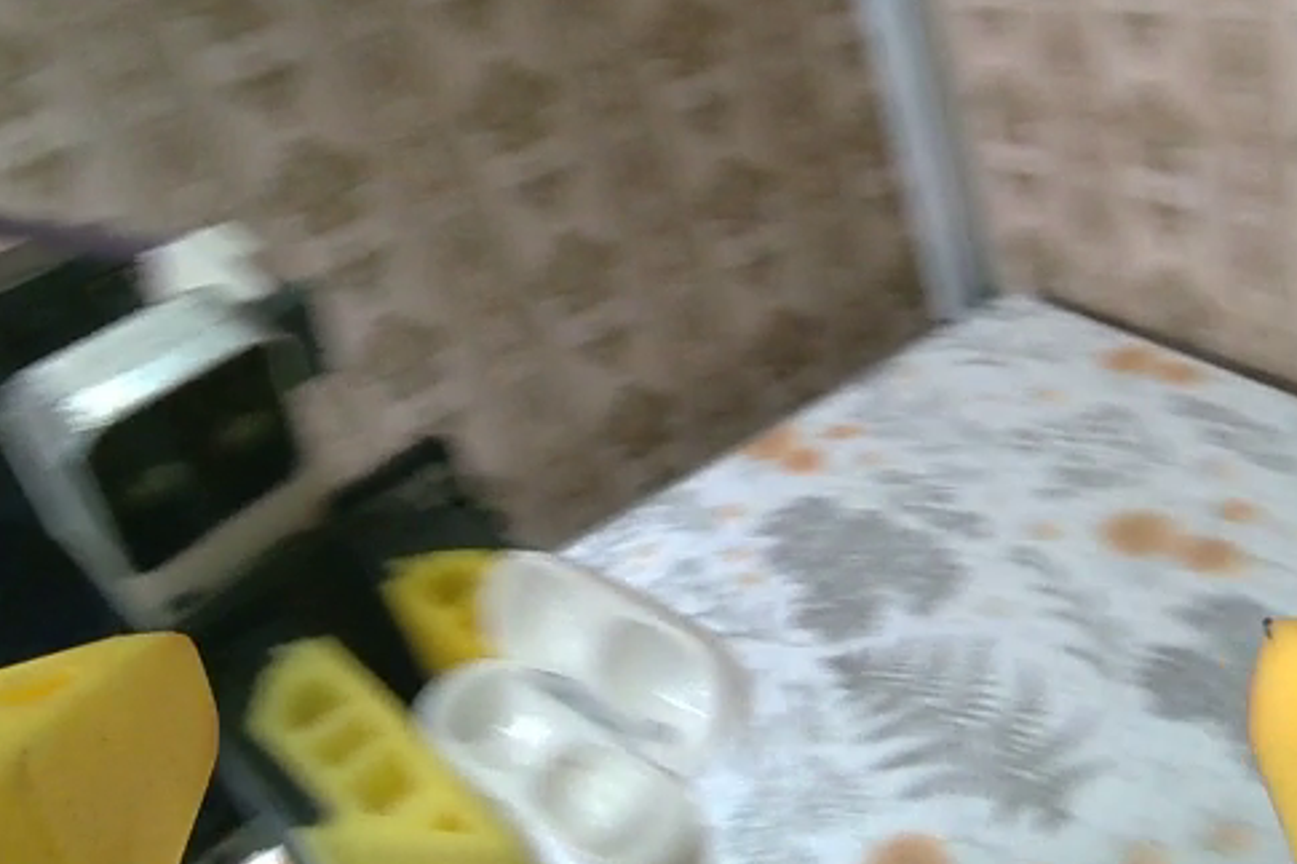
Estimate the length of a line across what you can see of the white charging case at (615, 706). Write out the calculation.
Physical size ~ 4.2 cm
Endpoints: (538, 852), (667, 608)
Size in the image = sqrt((667 - 538)**2 + (852 - 608)**2) = 276 px
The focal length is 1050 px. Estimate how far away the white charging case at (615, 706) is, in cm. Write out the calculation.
Depth = focal length * physical size / size in the image = 1050 * 4.2 / 276 = 16.0 cm
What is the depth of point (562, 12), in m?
0.739
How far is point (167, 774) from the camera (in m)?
0.088
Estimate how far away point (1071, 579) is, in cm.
57.9
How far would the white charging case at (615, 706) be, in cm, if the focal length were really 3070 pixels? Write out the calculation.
Depth = focal length * physical size / size in the image = 3070 * 4.2 / 276 = 46.7 cm
